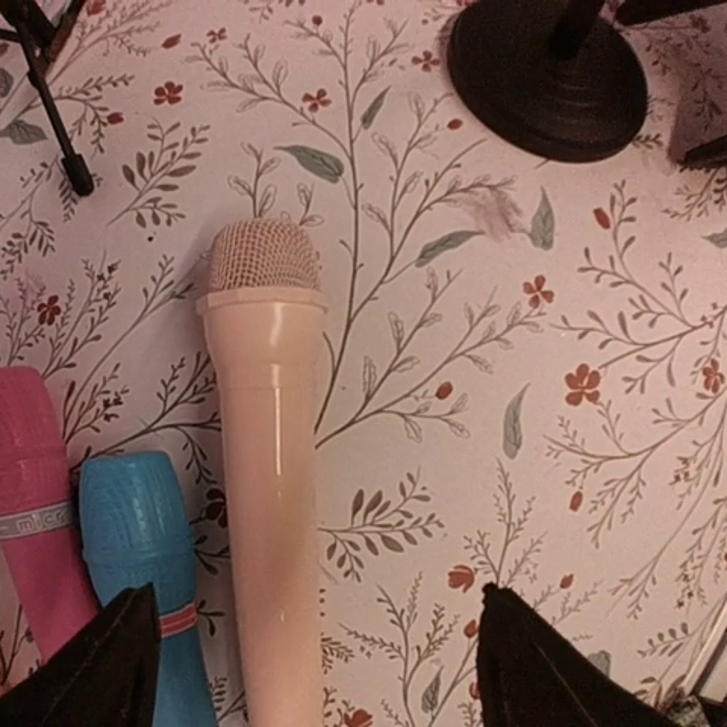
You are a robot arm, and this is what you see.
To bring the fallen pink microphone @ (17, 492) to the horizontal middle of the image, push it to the right.
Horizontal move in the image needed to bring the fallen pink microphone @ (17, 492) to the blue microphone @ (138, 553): right.
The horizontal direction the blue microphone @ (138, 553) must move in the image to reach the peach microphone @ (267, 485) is right.
